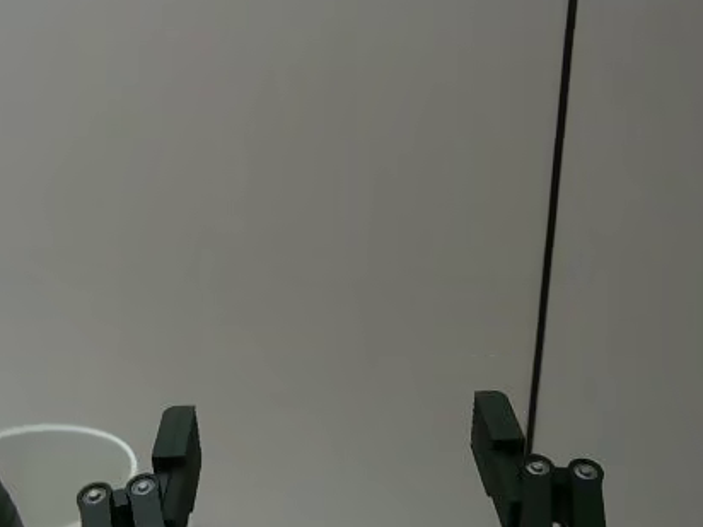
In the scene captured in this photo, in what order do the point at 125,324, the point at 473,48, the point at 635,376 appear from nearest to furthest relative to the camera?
the point at 473,48 → the point at 635,376 → the point at 125,324

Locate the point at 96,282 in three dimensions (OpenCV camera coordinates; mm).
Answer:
(-152, 11, 396)

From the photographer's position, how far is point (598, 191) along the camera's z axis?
33.1cm

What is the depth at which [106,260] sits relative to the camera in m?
0.39

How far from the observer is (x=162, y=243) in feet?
1.25

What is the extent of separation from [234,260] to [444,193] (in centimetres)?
12.2

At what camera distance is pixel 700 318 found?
1.121 feet

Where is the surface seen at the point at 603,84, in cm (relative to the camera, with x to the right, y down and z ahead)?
(11.8, -8.4, 31.4)

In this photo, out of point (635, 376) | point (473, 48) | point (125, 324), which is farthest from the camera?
point (125, 324)

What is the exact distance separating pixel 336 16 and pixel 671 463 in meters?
0.29

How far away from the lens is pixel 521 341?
1.192 feet

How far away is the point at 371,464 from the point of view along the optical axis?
0.40m

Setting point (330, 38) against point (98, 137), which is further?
point (98, 137)

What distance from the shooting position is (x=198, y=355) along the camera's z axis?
399 mm

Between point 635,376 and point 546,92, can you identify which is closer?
point 546,92

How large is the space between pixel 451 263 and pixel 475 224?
2.5cm

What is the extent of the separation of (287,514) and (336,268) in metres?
0.17

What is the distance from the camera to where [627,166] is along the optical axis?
1.065ft

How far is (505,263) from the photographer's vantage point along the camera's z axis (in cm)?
35.1

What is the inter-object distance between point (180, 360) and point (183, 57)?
0.18 metres

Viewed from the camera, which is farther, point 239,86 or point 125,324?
point 125,324

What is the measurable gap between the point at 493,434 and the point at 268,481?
0.29 m

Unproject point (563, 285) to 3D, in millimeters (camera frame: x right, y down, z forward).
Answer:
(108, 11, 349)
